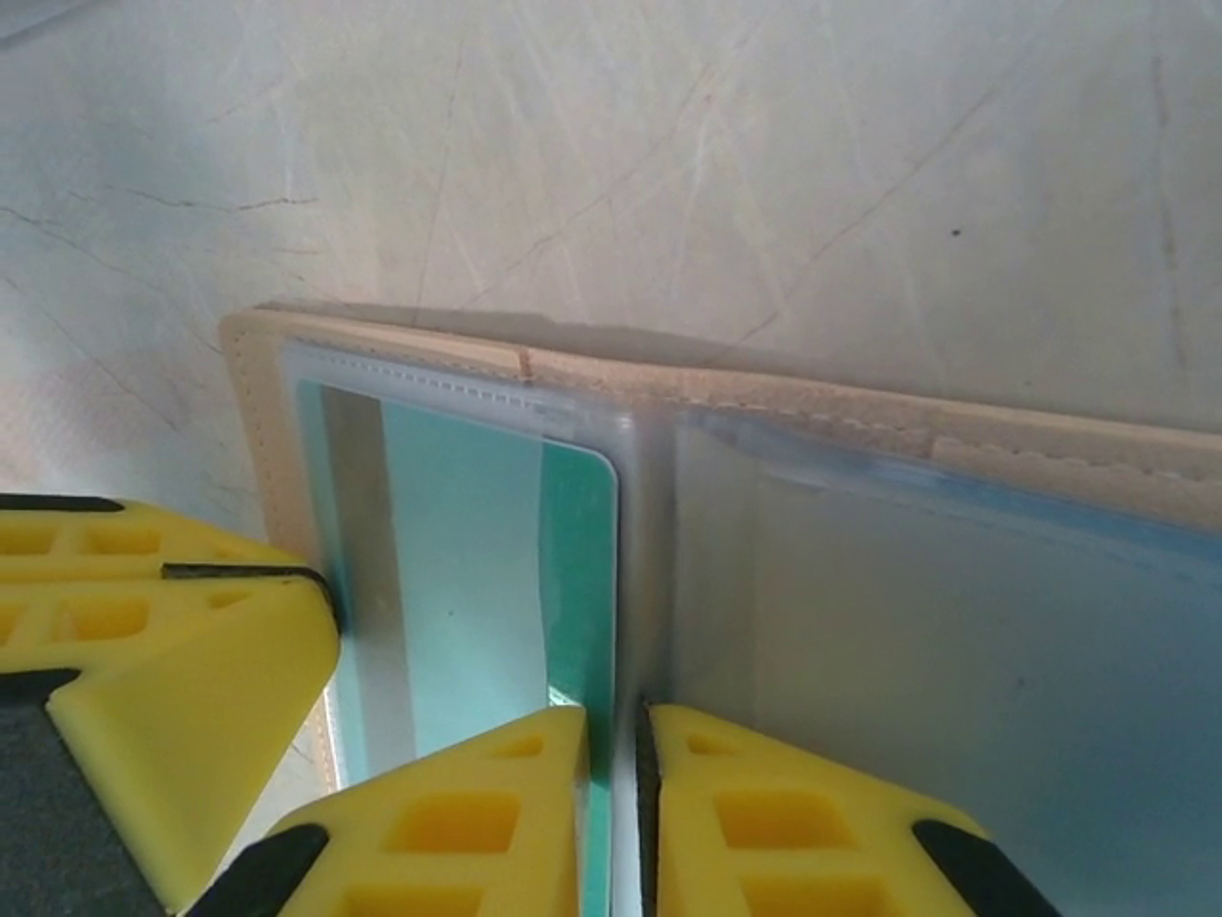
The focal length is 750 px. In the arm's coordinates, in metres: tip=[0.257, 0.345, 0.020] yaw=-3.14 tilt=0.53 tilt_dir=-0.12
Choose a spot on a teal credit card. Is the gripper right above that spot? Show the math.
Teal credit card: at (468, 533)
Spot straight below the gripper: (620, 735)
Offset right in the image ≈ -0.024 m
Offset up in the image ≈ 0.022 m
Image right, in the arm's axes = (cos(yaw), sin(yaw)) = (cos(-3.14), sin(-3.14)) = (-1.000, -0.002)
Image up, in the arm's axes = (-sin(yaw), cos(yaw)) = (0.002, -1.000)
Move = offset right × image right + offset up × image up = -0.024 × (-1.000, -0.002) + 0.022 × (0.002, -1.000) = (0.024, -0.022) m
Goal = tip + move = (0.257, 0.345) + (0.024, -0.022) = (0.281, 0.323) m
Distance to move = √(0.024² + (-0.022)²) = 0.033 m
Lined up (within 0.02 m)? 0.033 ≥ 0.02, so no
